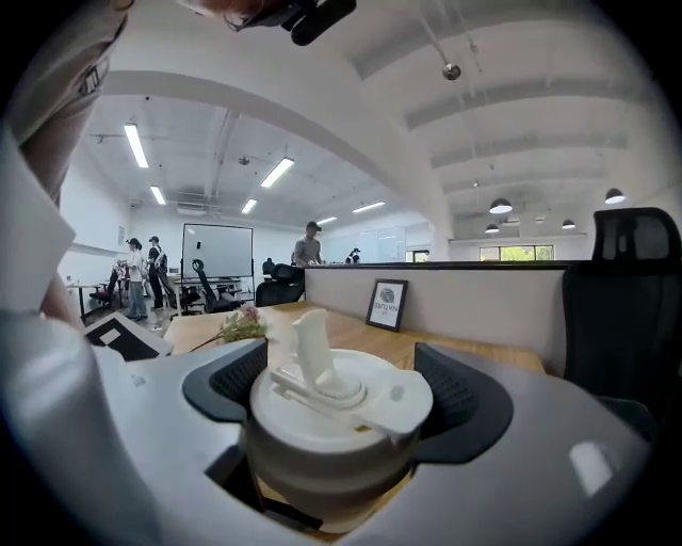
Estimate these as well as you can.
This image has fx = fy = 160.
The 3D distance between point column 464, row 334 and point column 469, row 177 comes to 5.29m.
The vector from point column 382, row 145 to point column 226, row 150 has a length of 3.07m.
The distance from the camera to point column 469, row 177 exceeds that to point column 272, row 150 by 0.55m.
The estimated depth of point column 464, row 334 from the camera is 0.44m.
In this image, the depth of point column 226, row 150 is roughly 2.46m.
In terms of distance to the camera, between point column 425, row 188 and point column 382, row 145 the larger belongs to point column 425, row 188.
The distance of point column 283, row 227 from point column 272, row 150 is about 3.25m.
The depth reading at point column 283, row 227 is 5.97m.
